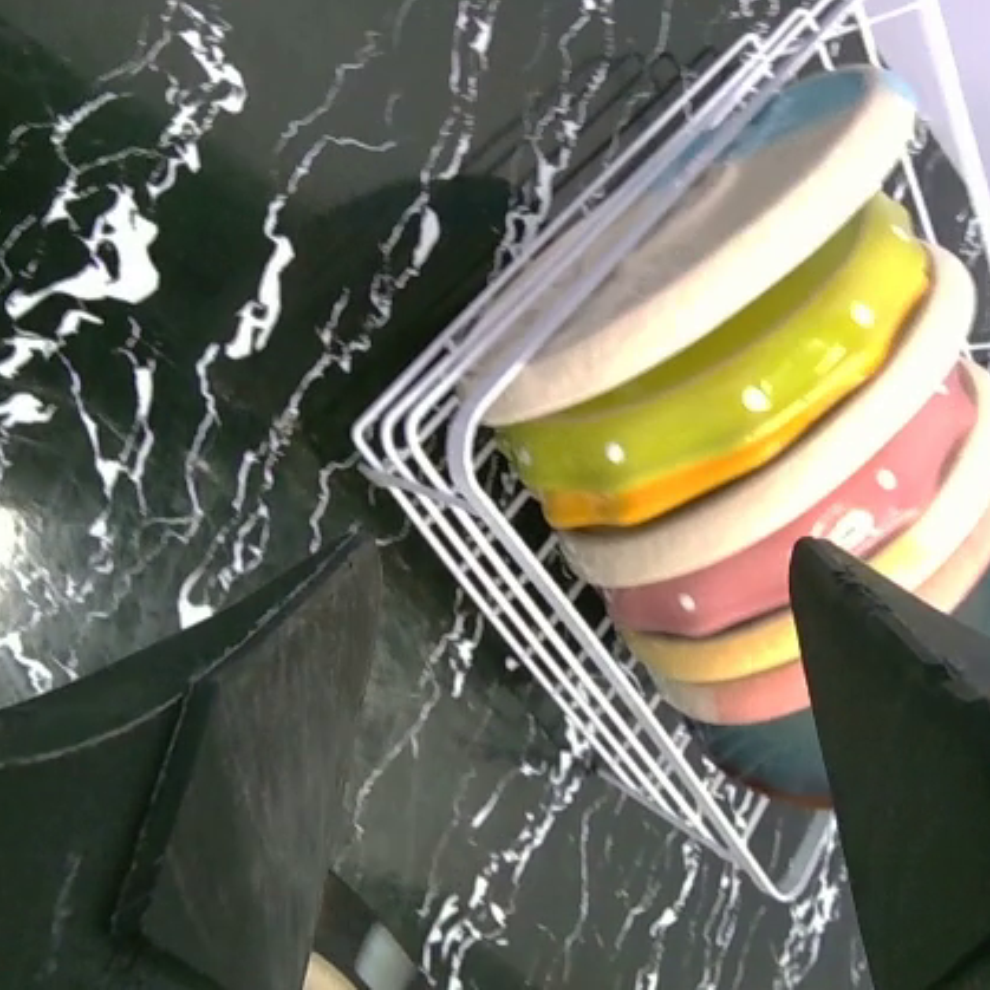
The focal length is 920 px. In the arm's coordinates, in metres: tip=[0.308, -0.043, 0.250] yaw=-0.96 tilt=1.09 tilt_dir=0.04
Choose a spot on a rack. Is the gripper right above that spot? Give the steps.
Rack: pixel (608, 705)
Where the gripper would land: (94, 469)
Offset right in the image ≈ 0.249 m
Offset up in the image ≈ -0.135 m
Image right, in the arm's axes = (cos(yaw), sin(yaw)) = (cos(-0.96), sin(-0.96)) = (0.574, -0.819)
Image up, in the arm's axes = (-sin(yaw), cos(yaw)) = (0.819, 0.574)
Move = offset right * image right + offset up * image up = 0.249 * (0.574, -0.819) + (-0.135) * (0.819, 0.574) = (0.032, -0.281) m
Target = tip + move = (0.308, -0.043) + (0.032, -0.281) = (0.340, -0.324) m
Length of the move = sqrt(0.032^2 + (-0.281)^2) = 0.283 m
Lined up (within 0.02 m)? 0.283 >= 0.02, so no
